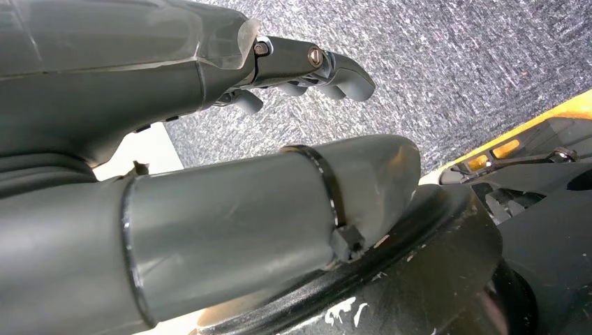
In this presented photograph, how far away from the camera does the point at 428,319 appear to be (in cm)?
6.9

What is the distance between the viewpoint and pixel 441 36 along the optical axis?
1.940ft

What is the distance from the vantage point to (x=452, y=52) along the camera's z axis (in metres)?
0.58

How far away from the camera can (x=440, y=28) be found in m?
0.59

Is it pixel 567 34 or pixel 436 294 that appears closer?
pixel 436 294

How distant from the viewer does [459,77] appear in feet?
1.92

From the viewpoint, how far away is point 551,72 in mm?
501

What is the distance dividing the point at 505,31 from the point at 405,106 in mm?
217

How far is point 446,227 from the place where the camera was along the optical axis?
3.13 inches

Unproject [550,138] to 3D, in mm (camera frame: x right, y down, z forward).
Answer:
(427, -53, 501)

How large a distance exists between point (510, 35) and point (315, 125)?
46.2 cm

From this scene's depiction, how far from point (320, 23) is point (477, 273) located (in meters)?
0.78

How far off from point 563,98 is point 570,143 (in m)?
0.08

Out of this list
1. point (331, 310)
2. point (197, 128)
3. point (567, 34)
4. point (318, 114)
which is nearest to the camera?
point (331, 310)

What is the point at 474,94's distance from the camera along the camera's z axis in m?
0.58

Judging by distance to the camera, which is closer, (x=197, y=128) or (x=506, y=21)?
(x=506, y=21)

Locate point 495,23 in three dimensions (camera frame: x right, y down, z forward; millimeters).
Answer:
(356, -264, 534)

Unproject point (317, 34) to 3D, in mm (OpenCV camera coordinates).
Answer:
(52, -347, 767)

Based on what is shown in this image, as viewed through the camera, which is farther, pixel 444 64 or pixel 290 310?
pixel 444 64

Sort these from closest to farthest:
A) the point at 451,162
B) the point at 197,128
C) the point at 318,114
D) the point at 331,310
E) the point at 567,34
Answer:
1. the point at 331,310
2. the point at 567,34
3. the point at 451,162
4. the point at 318,114
5. the point at 197,128

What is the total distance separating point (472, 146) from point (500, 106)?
88mm

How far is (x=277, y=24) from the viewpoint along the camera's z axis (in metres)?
0.84
